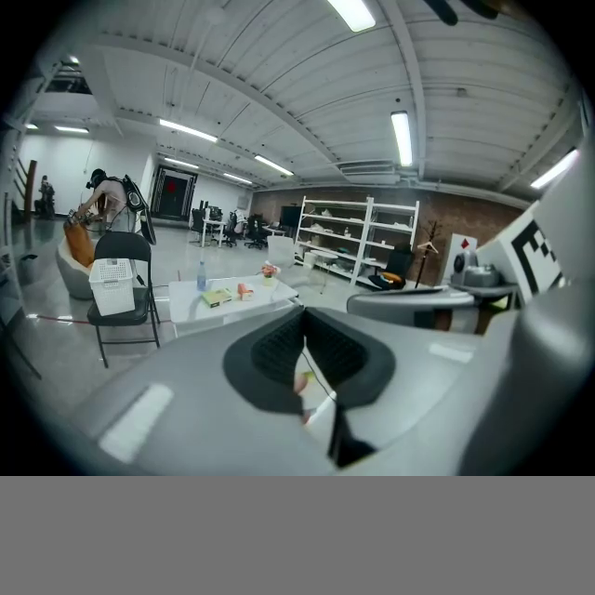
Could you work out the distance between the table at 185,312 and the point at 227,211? ~6.18 m
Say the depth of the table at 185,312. ~0.62 m
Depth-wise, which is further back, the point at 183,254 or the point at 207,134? the point at 183,254
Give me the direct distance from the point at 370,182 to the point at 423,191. ~1.37 m
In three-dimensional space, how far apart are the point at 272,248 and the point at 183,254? ~2.33 m
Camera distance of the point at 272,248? ~1.79 m
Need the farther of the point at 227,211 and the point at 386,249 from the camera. the point at 227,211
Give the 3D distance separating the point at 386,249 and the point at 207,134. ~4.63 m
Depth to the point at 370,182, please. ~3.40 m
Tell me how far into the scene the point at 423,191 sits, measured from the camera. ~2.67 m
